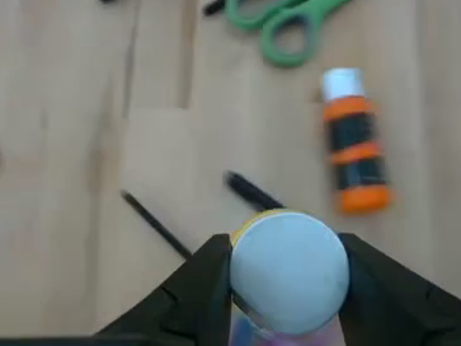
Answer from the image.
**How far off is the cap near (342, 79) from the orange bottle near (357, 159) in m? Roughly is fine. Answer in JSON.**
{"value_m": 0.06}

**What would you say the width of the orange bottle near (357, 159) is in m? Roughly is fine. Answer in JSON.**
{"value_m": 0.03}

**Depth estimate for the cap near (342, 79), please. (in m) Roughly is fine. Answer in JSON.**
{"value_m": 0.28}

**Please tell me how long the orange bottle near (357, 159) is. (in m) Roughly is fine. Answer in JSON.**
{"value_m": 0.10}

